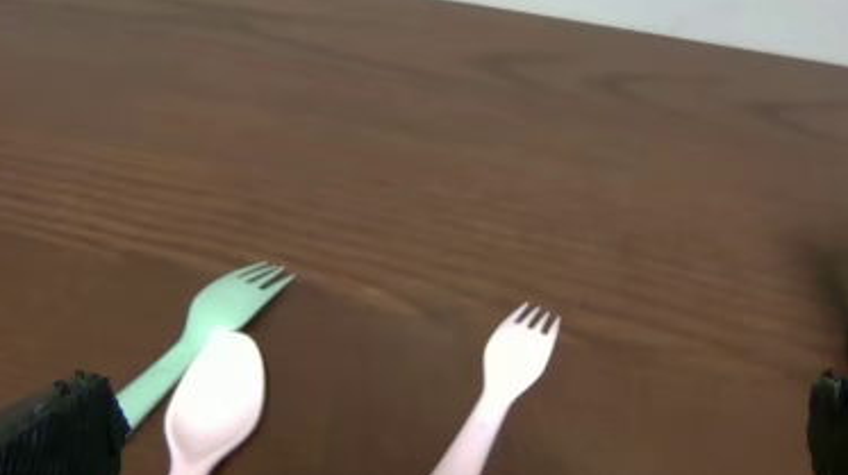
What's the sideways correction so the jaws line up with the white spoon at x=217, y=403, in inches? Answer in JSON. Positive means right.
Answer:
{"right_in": -3.4}
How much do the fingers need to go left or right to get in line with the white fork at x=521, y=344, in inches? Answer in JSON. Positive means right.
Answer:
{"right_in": 1.0}
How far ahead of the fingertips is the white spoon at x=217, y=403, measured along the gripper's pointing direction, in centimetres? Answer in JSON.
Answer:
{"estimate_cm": 13.0}
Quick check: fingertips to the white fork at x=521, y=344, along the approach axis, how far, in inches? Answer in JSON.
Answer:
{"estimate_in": 6.7}
